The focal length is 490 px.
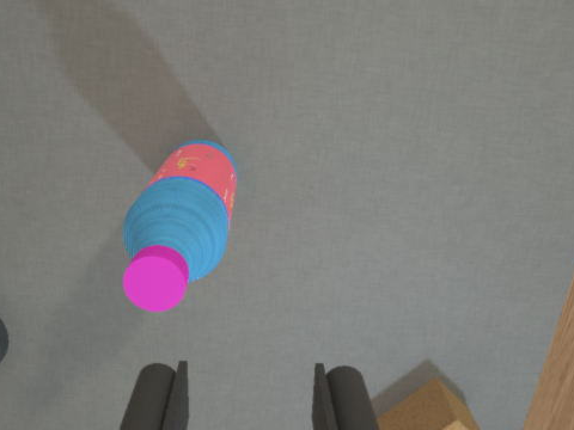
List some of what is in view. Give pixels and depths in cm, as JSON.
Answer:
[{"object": "bottle", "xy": [178, 225], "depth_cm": 25.8}]

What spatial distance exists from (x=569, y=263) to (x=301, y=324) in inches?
9.77

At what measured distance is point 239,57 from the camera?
1.256 ft

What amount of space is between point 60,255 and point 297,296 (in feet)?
0.72

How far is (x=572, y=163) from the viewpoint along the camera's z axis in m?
0.43

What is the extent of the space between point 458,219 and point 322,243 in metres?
0.12

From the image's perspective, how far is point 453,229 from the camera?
1.452 ft

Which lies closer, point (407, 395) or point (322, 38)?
point (322, 38)

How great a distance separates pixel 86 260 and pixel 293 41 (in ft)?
0.86

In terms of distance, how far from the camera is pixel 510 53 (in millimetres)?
393

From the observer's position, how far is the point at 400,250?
44.7 cm

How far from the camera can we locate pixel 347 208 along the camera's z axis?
1.413 ft

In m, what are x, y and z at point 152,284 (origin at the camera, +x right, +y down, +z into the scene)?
(-0.065, 0.034, 0.232)

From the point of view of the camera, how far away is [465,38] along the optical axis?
1.270 feet

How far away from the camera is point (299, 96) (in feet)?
1.30

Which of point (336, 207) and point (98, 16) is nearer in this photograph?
point (98, 16)

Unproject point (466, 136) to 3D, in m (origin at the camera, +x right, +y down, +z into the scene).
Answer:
(0.148, -0.064, 0.414)
